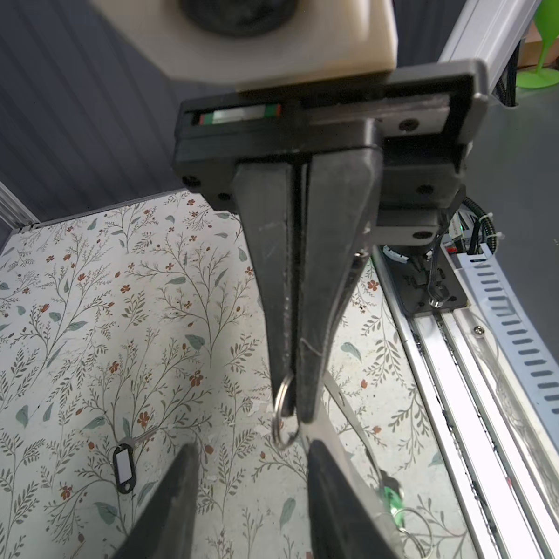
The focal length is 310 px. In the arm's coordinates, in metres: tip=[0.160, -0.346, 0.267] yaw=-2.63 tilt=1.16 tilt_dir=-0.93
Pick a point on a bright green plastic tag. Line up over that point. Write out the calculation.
Bright green plastic tag: at (391, 499)
Spot straight below the gripper: (324, 519)
Gap right in the image ≈ 0.061 m
Gap up in the image ≈ 0.012 m
Image right, in the arm's axes = (cos(yaw), sin(yaw)) = (cos(-2.63), sin(-2.63)) = (-0.872, -0.490)
Image up, in the arm's axes = (-sin(yaw), cos(yaw)) = (0.490, -0.872)
Move = gap right × image right + gap up × image up = 0.061 × (-0.872, -0.490) + 0.012 × (0.490, -0.872) = (-0.047, -0.040) m
New position = tip + move = (0.160, -0.346) + (-0.047, -0.040) = (0.113, -0.386) m
Distance to move = √((-0.047)² + (-0.040)²) = 0.062 m
Lined up to begin with (within 0.02 m)? 0.062 ≥ 0.02, so no
